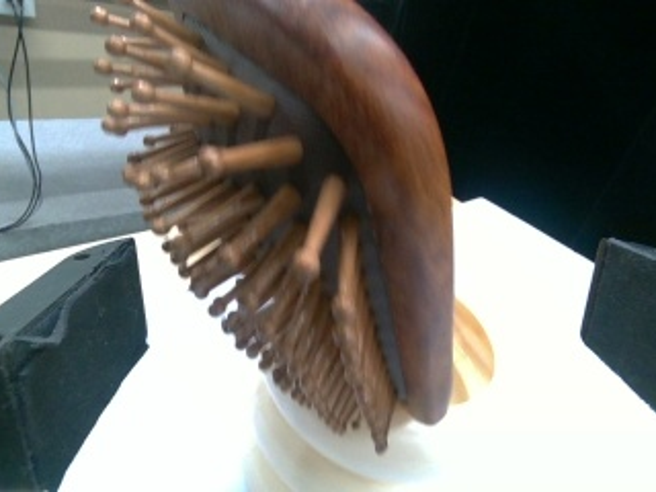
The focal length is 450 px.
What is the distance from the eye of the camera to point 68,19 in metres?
1.132

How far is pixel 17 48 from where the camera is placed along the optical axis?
3.602 ft

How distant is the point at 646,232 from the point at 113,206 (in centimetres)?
152.9

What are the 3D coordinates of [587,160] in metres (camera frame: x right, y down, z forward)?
(0.602, -0.198, 1.045)

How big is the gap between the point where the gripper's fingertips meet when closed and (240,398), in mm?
166

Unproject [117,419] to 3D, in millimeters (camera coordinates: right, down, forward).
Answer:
(-106, 87, 220)

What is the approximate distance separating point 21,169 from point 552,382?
1696 millimetres

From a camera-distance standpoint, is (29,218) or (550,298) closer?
(550,298)

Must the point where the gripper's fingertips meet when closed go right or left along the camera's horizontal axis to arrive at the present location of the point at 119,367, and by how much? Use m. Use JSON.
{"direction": "left", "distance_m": 0.045}

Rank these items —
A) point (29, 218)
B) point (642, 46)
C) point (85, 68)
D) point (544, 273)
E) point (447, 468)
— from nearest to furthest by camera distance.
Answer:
point (447, 468) → point (544, 273) → point (642, 46) → point (85, 68) → point (29, 218)

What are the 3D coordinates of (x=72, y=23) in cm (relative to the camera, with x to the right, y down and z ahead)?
(-67.0, -58.4, 113.9)

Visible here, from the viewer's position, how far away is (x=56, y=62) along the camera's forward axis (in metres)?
1.166

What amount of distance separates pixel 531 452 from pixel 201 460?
18.9 centimetres

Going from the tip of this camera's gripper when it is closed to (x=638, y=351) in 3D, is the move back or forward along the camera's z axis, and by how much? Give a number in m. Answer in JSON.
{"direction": "back", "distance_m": 0.030}

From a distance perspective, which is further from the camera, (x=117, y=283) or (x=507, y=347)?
(x=507, y=347)

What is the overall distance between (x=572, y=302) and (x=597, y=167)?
2.532ft

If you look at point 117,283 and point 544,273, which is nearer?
point 117,283

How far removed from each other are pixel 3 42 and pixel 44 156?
0.498 metres

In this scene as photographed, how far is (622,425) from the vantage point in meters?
0.298

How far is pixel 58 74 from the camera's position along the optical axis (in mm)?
1183

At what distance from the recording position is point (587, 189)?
3.465ft

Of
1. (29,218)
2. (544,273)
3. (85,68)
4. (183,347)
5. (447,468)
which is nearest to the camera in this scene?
(447,468)

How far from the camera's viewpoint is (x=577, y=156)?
106.4 cm

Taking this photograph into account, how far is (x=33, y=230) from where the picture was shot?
132.3cm

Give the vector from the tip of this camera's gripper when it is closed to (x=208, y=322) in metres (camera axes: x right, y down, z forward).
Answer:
(-0.084, 0.048, 0.174)

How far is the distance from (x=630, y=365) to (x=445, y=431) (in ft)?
0.256

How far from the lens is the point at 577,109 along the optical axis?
3.426 feet
